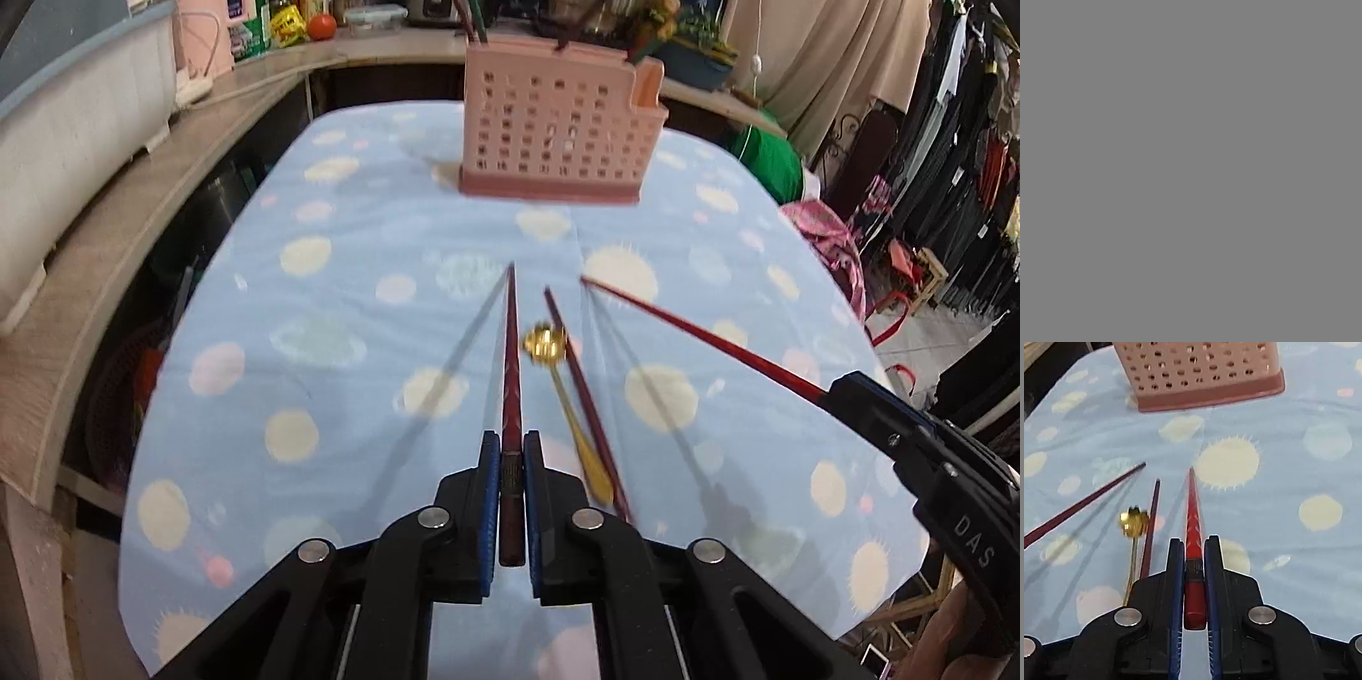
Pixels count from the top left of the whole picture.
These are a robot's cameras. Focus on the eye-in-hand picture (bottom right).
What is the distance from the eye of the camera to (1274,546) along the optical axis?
0.835 ft

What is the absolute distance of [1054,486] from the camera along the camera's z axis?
14.64 inches

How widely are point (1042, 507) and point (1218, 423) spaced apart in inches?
8.45

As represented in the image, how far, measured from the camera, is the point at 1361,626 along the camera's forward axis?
196 mm

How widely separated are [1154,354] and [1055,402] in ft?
0.81

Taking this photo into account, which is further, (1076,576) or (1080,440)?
(1080,440)

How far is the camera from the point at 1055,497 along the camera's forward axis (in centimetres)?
35.9

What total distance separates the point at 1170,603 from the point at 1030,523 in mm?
309

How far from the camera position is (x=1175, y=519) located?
0.30m

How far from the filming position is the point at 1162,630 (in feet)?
0.25

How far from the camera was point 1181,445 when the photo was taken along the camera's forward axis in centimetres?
35.6

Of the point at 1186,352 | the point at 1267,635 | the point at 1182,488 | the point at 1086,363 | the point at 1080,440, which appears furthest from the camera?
the point at 1086,363

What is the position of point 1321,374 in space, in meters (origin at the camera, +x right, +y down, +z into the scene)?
(0.157, -0.163, 0.374)

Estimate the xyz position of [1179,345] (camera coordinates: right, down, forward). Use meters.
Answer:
(-0.014, -0.176, 0.339)

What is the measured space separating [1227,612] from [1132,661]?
2.6 centimetres

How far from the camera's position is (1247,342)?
32.7cm

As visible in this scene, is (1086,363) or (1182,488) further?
(1086,363)
